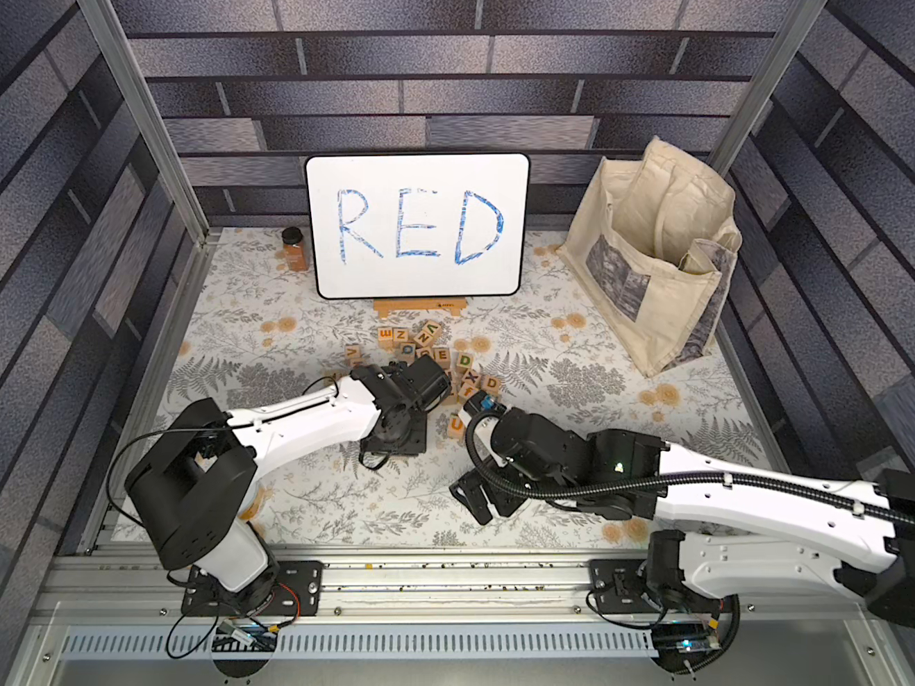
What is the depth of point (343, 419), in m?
0.558
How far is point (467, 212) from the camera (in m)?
0.963
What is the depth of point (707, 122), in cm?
105.3
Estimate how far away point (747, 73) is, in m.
0.966
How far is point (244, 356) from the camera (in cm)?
101.5
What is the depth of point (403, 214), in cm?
96.3
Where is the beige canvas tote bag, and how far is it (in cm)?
(652, 239), 105.5 cm
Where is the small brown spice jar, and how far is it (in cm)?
(295, 250), 110.0 cm
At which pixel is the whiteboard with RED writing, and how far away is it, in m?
(383, 226), 0.979 m
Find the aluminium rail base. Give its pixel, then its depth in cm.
(802, 620), 76.4 cm
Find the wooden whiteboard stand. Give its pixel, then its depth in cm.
(383, 305), 104.7 cm
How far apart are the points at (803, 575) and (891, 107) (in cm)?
64.2
